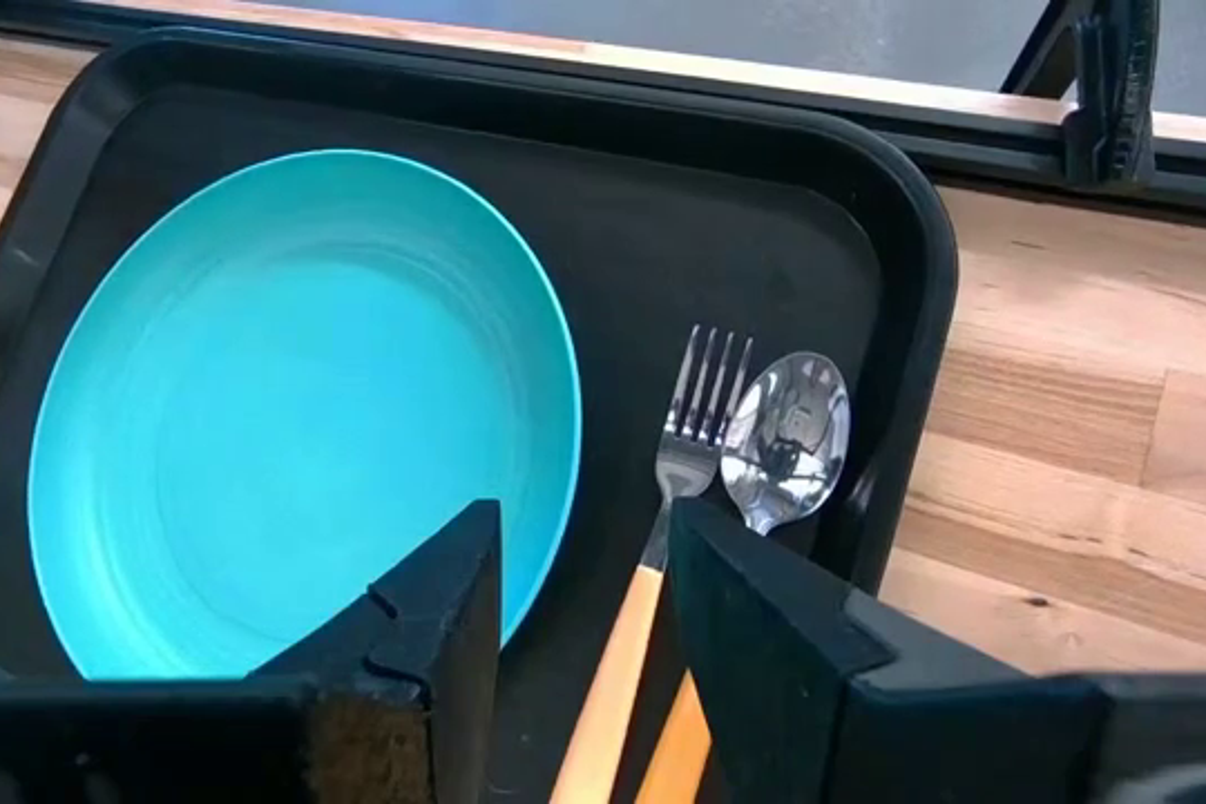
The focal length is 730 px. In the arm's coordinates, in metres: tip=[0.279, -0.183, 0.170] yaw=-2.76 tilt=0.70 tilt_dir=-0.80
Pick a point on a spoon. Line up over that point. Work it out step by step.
Spoon: pixel (787, 438)
Going straight down, the gripper lands at: (695, 577)
Offset right in the image ≈ 0.037 m
Offset up in the image ≈ 0.047 m
Image right, in the arm's axes = (cos(yaw), sin(yaw)) = (cos(-2.76), sin(-2.76)) = (-0.928, -0.372)
Image up, in the arm's axes = (-sin(yaw), cos(yaw)) = (0.372, -0.928)
Move = offset right · image right + offset up · image up = 0.037 · (-0.928, -0.372) + 0.047 · (0.372, -0.928) = (-0.017, -0.057) m
Goal = tip + move = (0.279, -0.183) + (-0.017, -0.057) = (0.262, -0.240) m
Distance to move = √((-0.017)² + (-0.057)²) = 0.059 m
Lined up already (within 0.02 m)? 0.059 ≥ 0.02, so no
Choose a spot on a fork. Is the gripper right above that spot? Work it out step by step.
Fork: pixel (686, 447)
Going straight down, the gripper lands at: (695, 577)
Offset right in the image ≈ 0.001 m
Offset up in the image ≈ 0.048 m
Image right, in the arm's axes = (cos(yaw), sin(yaw)) = (cos(-2.76), sin(-2.76)) = (-0.928, -0.372)
Image up, in the arm's axes = (-sin(yaw), cos(yaw)) = (0.372, -0.928)
Move = offset right · image right + offset up · image up = 0.001 · (-0.928, -0.372) + 0.048 · (0.372, -0.928) = (0.017, -0.045) m
Goal = tip + move = (0.279, -0.183) + (0.017, -0.045) = (0.296, -0.228) m
Distance to move = √(0.017² + (-0.045)²) = 0.048 m
Lined up (within 0.02 m)? 0.048 ≥ 0.02, so no
